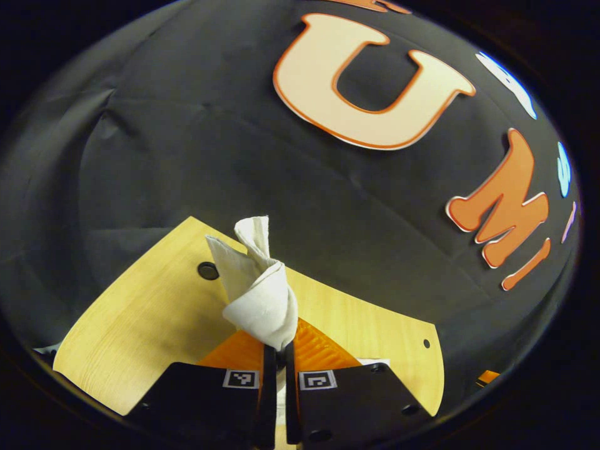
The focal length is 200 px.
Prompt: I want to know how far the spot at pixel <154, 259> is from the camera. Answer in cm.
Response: 36.2 cm

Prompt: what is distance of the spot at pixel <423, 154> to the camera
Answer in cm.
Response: 29.5 cm

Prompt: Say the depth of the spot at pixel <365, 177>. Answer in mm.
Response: 354 mm

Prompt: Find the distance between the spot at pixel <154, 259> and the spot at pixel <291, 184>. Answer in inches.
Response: 14.4 in

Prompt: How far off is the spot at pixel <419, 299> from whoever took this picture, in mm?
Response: 524 mm

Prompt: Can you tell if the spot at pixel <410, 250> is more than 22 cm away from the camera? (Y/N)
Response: Y

